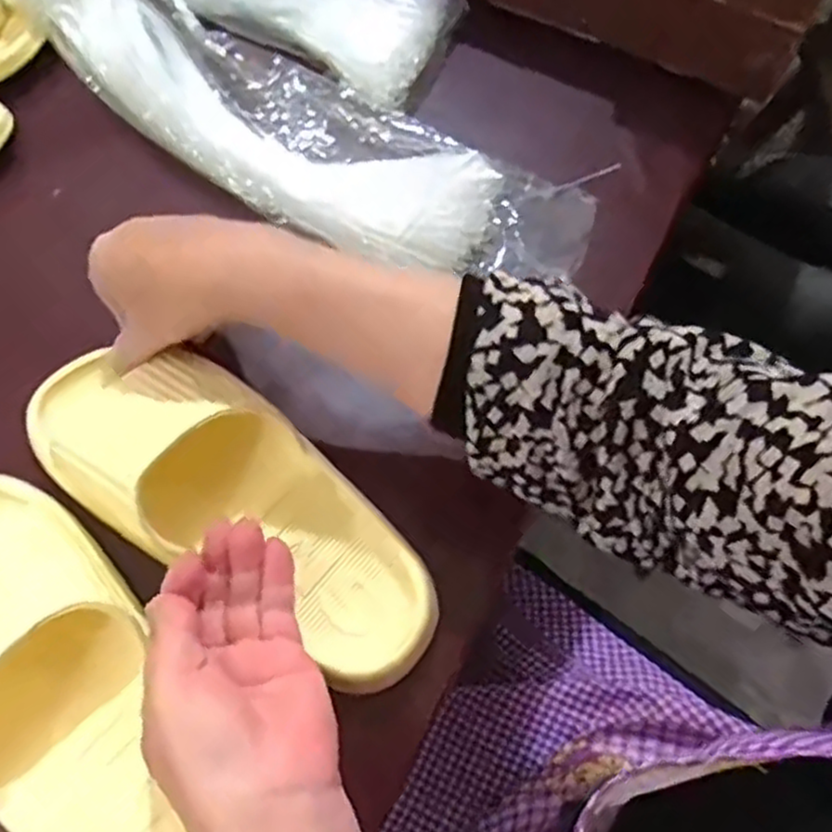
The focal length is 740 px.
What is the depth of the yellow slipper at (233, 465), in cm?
39.2
